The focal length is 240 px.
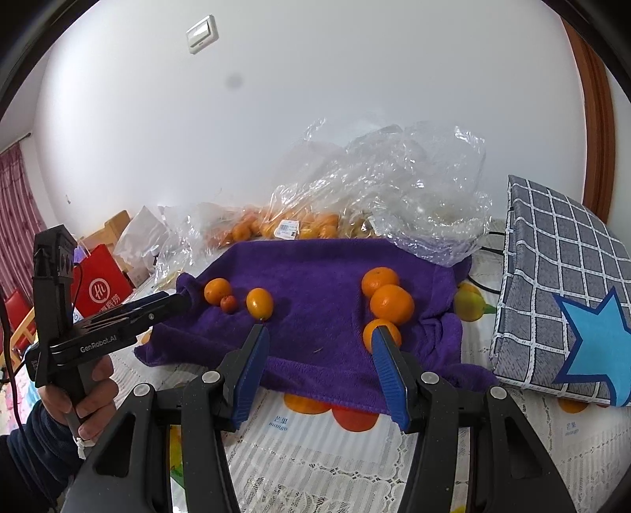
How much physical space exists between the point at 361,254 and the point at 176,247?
1.235 feet

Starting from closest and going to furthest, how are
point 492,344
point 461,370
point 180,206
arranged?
point 461,370, point 492,344, point 180,206

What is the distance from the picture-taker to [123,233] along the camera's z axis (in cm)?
51.8

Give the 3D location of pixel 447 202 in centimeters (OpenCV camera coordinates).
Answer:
(16.4, -8.5, 27.4)

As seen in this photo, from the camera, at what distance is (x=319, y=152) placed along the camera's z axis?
43.0 cm

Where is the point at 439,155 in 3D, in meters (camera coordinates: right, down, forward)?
(0.130, -0.123, 0.221)

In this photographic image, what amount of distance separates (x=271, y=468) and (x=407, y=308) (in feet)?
0.581

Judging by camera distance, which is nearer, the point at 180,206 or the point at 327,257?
the point at 327,257

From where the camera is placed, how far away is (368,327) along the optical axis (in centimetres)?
20.4

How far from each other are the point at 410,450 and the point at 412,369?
104 millimetres

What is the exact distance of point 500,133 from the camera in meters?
0.298

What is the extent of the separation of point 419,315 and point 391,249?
0.343 feet

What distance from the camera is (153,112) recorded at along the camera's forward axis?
48.3 centimetres

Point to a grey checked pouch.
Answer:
[560,300]

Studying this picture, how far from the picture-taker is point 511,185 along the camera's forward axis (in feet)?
0.902

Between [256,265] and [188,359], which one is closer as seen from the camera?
[188,359]

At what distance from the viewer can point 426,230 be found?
29.6cm

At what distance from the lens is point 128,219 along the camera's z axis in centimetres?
77.0
